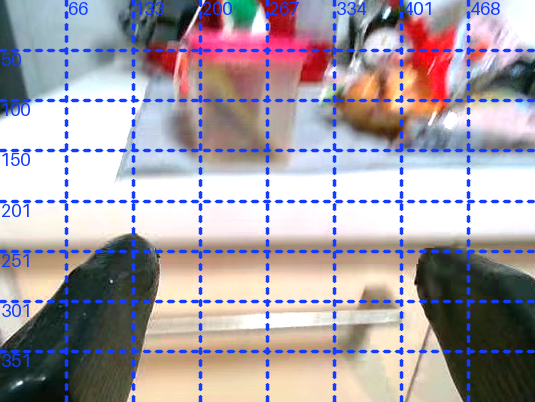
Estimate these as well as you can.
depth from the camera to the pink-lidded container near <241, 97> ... 225 mm
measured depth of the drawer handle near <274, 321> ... 276 mm
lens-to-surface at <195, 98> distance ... 226 mm
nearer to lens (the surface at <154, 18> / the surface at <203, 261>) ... the surface at <203, 261>
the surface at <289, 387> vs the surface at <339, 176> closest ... the surface at <339, 176>
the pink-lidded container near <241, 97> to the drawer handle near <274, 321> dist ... 149 mm
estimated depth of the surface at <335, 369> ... 326 mm
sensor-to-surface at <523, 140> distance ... 287 mm
